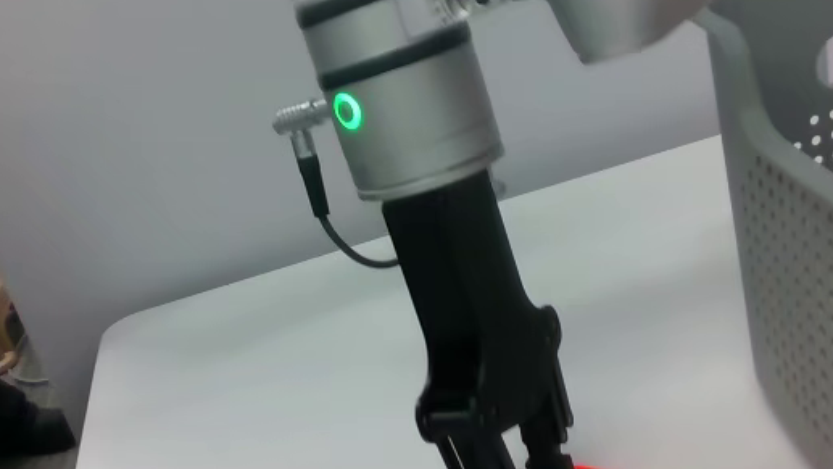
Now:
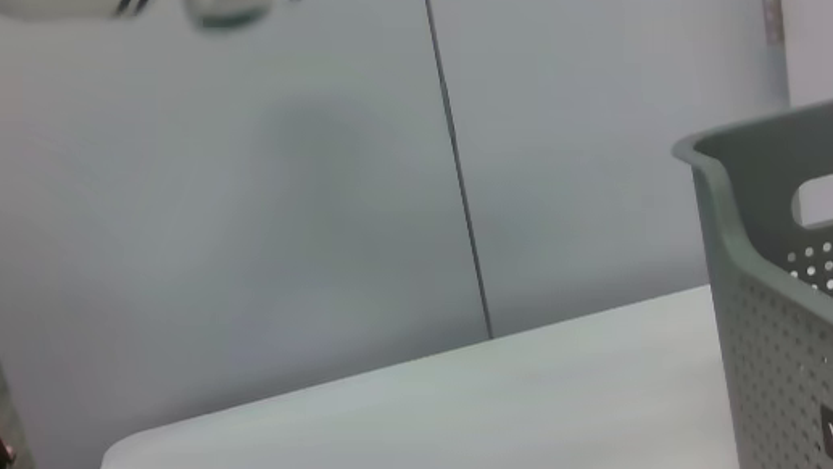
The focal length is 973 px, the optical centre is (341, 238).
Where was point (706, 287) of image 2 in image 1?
[722, 137]
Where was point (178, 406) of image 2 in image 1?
[173, 283]
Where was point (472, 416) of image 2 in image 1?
hidden
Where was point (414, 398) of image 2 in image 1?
hidden
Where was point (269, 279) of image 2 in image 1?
[259, 150]
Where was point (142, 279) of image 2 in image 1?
[125, 155]
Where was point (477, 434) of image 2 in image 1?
hidden
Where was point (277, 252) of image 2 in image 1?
[266, 120]
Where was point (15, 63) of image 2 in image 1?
out of view
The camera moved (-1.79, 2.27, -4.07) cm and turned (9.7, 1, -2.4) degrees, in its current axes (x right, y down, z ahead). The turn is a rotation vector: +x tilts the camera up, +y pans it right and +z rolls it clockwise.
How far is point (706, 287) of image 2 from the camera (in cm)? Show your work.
Match in image 1: (722, 137)
Lens distortion: small
With the camera's turn undone = (722, 137) rotated by (-9.7, -1, 2.4) degrees = (702, 318)
Disparity in y = 318 - 287 = 31 px
Pixels from centre = 318 - 238 = 80 px
Depth = (focal length × move down - pixels from centre × move ahead) / disparity = (973 × 2.27 - 80 × (-4.07)) / 31 = (2208.71 - (-325.6)) / 31 = 2534.31 / 31 = 81.8 cm
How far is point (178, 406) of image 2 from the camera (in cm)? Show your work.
Match in image 1: (173, 283)
Lens distortion: small
With the camera's turn undone = (173, 283) rotated by (-9.7, -1, 2.4) degrees = (146, 444)
Disparity in y = 444 - 406 = 38 px
Pixels from centre = 444 - 238 = 206 px
Depth = (focal length × move down - pixels from centre × move ahead) / disparity = (973 × 2.27 - 206 × (-4.07)) / 38 = (2208.71 - (-838.42)) / 38 = 3047.13 / 38 = 80.2 cm
